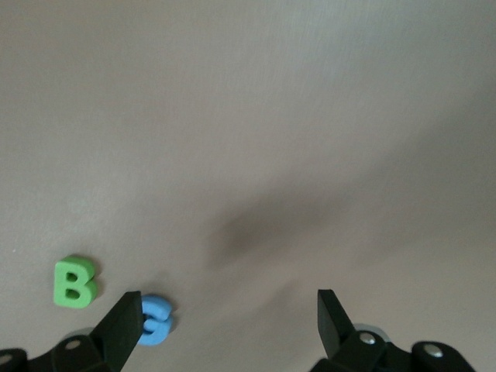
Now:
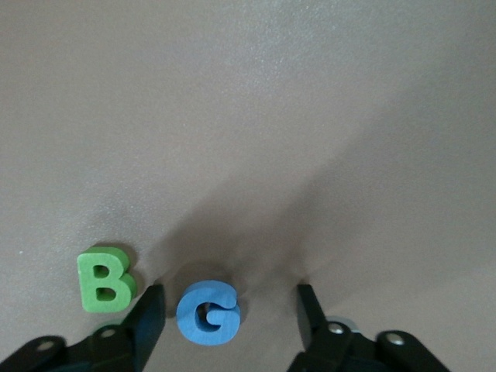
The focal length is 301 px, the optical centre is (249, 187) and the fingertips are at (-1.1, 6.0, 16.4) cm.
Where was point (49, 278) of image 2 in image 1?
[32, 274]
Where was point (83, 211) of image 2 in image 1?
[66, 228]
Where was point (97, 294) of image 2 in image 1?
[65, 293]
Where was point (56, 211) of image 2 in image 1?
[45, 225]
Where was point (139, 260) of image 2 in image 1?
[102, 272]
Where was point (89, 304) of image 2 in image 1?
[58, 299]
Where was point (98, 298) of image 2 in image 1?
[66, 296]
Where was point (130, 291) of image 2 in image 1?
[91, 294]
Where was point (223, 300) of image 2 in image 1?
[159, 313]
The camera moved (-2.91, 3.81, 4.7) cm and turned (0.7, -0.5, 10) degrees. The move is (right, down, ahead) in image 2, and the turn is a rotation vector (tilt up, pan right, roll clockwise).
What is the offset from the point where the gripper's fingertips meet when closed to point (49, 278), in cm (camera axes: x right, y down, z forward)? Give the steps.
Same point in image 1: (32, 274)
Lens distortion: small
With the camera's turn undone = (32, 274) rotated by (-0.7, 0.5, -10) degrees = (54, 314)
Parallax in y = 314 - 278 = 36 px
Pixels from centre = 314 - 187 = 127 px
Depth = (focal length × move down - pixels from centre × move ahead) / parallax = (301 × 3.81 - 127 × 4.7) / 36 = (1146.81 - 596.9) / 36 = 549.91 / 36 = 15.3 cm
Right of the camera ≈ -10.3 cm
Down from the camera ≈ 4.7 cm
Offset = (right, down, depth) - fingertips = (-10.3, 4.7, 15.3) - (-1.1, 6.0, 16.4) = (-9.2, -1.3, -1.1) cm
If I closed now, would that point be between the fingertips? no
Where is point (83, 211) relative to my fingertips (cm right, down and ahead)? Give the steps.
Same point in image 1: (66, 228)
Lens distortion: small
With the camera's turn undone = (66, 228) rotated by (-0.7, 0.5, -10) degrees = (79, 262)
Parallax in y = 262 - 211 = 51 px
Pixels from centre = 262 - 187 = 75 px
Depth = (focal length × move down - pixels from centre × move ahead) / parallax = (301 × 3.81 - 75 × 4.7) / 51 = (1146.81 - 352.5) / 51 = 794.31 / 51 = 15.6 cm
Right of the camera = (x - centre x) × depth / focal length = (83 - 249) × 15.6 / 301 = -8.6 cm
Down from the camera = (y - centre y) × depth / focal length = (211 - 187) × 15.6 / 301 = 1.2 cm
Offset = (right, down, depth) - fingertips = (-8.6, 1.2, 15.6) - (-1.1, 6.0, 16.4) = (-7.5, -4.8, -0.8) cm
If I closed now, would that point be between the fingertips? no
